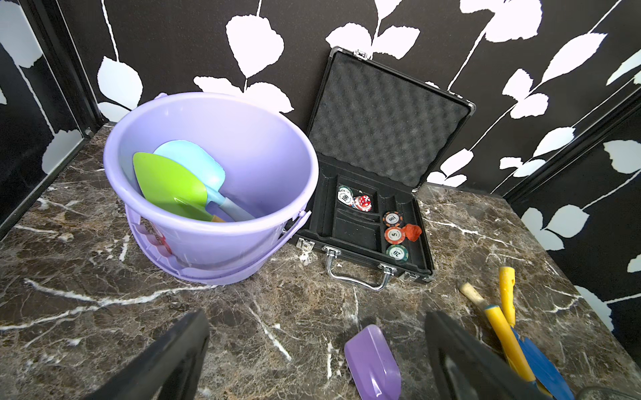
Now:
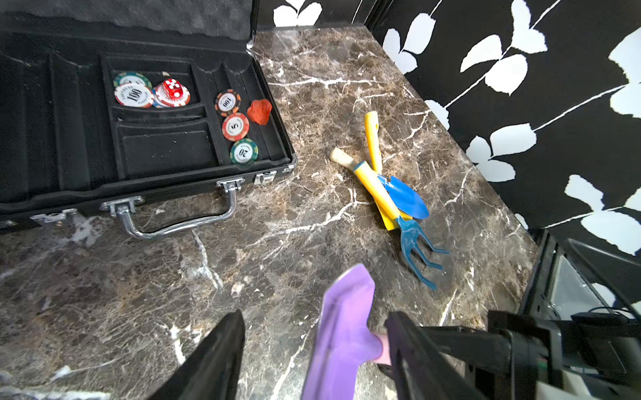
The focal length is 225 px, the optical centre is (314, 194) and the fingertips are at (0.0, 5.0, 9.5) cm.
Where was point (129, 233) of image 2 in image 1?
[326, 268]
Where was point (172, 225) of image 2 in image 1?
[346, 277]
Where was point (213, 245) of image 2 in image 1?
[363, 304]
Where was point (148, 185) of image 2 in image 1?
[345, 246]
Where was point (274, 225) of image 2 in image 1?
[406, 317]
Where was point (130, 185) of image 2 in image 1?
[339, 242]
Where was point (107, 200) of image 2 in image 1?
[326, 245]
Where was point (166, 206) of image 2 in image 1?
[343, 264]
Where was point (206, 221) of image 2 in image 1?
[363, 285]
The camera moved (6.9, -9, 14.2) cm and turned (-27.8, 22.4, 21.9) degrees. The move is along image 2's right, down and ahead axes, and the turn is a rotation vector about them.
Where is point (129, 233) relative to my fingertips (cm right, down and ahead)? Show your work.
Match in image 1: (326, 268)
Lens distortion: small
Corrected for the turn = (326, 268) rotated by (27.8, -22.4, -21.9) degrees = (243, 166)
Disparity in x = 243 - 129 = 114 px
Pixels from centre = 243 - 314 = -71 px
Depth = (focal length * move right - pixels from centre * move ahead) / disparity = (225 * 6.9 - (-71) * 14.2) / 114 = (1552.5 - (-1008.2)) / 114 = 2560.7 / 114 = 22.5 cm
Right of the camera ~ -18.6 cm
Down from the camera ~ 3.7 cm
From the fingertips = (right, down, depth) - fingertips = (-18.6, 3.7, 22.5) - (0.0, 5.0, 9.5) = (-18.6, -1.3, 13.0) cm
If I closed now, would that point be between the fingertips? no
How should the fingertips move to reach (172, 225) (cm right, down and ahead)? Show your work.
Match in image 1: (346, 277)
Lens distortion: small
Corrected for the turn = (346, 277) rotated by (27.8, -22.4, -21.9) degrees = (265, 165)
Disparity in x = 265 - 172 = 93 px
Pixels from centre = 265 - 314 = -49 px
Depth = (focal length * move right - pixels from centre * move ahead) / disparity = (225 * 6.9 - (-49) * 14.2) / 93 = (1552.5 - (-695.8)) / 93 = 2248.3 / 93 = 24.2 cm
Right of the camera = (x - centre x) * depth / focal length = (172 - 314) * 24.2 / 225 = -15.3 cm
Down from the camera = (y - centre y) * depth / focal length = (225 - 194) * 24.2 / 225 = 3.3 cm
From the fingertips = (right, down, depth) - fingertips = (-15.3, 3.3, 24.2) - (0.0, 5.0, 9.5) = (-15.3, -1.7, 14.7) cm
If I closed now, would that point be between the fingertips? no
